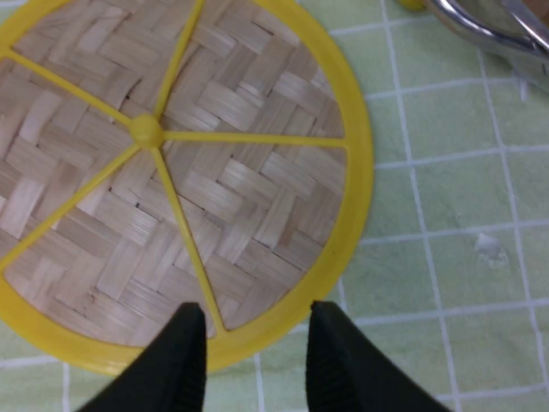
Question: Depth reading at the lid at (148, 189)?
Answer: 24 cm

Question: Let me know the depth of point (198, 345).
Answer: 10 cm

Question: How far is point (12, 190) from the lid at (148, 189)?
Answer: 7 cm

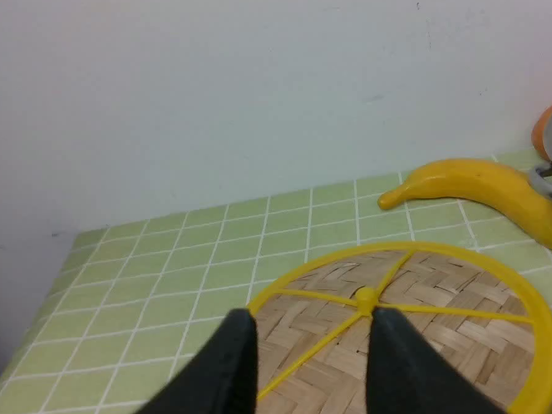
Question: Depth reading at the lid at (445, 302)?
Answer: 34 cm

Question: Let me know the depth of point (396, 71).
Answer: 52 cm

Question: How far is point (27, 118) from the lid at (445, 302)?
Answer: 43 cm

